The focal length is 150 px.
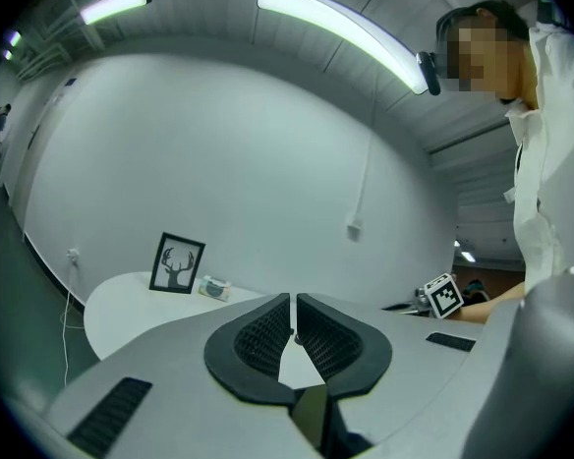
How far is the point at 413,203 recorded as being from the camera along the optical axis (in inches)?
44.64

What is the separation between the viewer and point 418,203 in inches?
45.62

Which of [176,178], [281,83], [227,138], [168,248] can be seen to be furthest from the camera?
[281,83]

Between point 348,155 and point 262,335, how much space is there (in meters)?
1.139

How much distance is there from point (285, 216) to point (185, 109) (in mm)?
943

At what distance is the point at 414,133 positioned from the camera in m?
1.139

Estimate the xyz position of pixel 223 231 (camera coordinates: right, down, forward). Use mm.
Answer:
(-329, 12, 739)

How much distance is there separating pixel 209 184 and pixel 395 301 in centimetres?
166.4

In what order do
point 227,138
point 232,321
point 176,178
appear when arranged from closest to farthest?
point 232,321 < point 176,178 < point 227,138

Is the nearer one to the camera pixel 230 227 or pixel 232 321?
pixel 232 321

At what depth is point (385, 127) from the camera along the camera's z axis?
42.15 inches

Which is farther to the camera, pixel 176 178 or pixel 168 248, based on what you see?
pixel 176 178

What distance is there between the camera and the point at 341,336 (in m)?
0.064

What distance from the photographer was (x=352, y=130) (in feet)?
3.151

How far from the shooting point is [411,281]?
1133 millimetres

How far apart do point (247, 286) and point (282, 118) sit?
1.048 metres

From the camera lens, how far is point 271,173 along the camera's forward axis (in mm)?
804

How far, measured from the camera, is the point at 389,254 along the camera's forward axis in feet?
3.404

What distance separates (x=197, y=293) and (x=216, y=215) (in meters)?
0.389

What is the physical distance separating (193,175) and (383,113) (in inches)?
69.11

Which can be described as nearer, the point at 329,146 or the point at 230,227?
the point at 230,227

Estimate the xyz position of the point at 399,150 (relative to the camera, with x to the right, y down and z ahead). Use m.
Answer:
(1.078, -0.743, 1.104)

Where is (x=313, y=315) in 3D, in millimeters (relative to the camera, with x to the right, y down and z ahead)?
(16, 55, 87)
